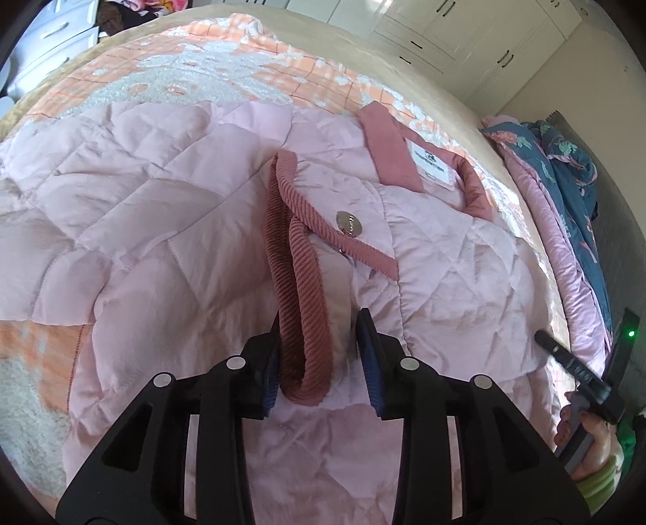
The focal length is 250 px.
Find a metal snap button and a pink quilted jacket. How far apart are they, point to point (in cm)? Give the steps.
Metal snap button: at (349, 222), depth ≈ 12.7 cm
Pink quilted jacket: at (169, 225), depth ≈ 11.2 cm
Offset in the image plane ≈ 9.4 cm
Depth offset = 12.7 − 11.2 = 1.5 cm
Total distance = √(offset in the image plane² + depth offset²) = √(9.4² + 1.5²) = 9.5 cm
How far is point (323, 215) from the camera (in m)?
0.119
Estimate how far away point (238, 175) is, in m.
0.149
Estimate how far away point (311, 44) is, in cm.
49.1
